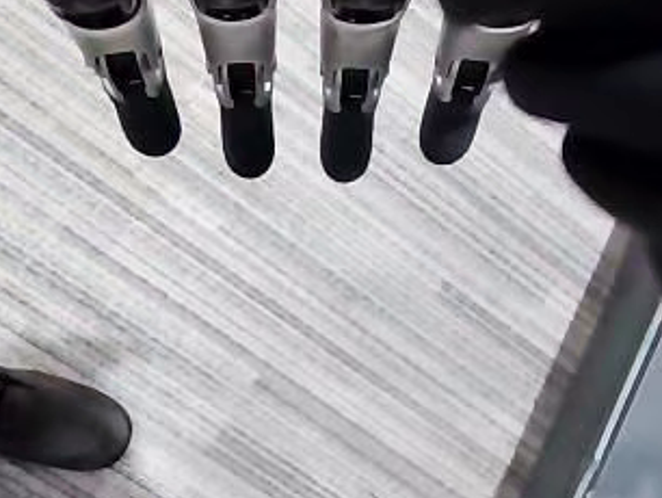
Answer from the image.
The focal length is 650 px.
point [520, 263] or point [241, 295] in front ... point [241, 295]
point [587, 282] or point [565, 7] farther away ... point [587, 282]
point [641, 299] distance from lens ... 61 cm
